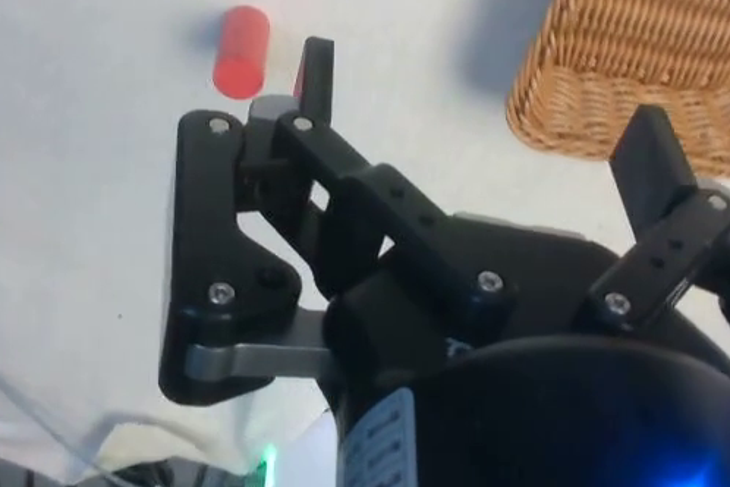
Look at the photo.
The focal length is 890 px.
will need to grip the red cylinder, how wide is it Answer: 0.026 m
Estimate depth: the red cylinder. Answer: 0.523 m
